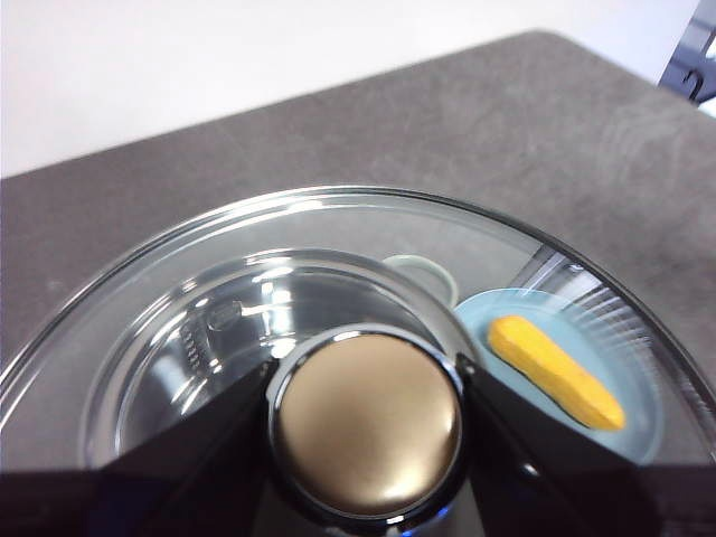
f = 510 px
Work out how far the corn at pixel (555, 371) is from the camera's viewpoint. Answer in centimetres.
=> Depth: 45.1 centimetres.
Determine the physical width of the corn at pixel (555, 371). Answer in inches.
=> Looks like 1.6 inches.
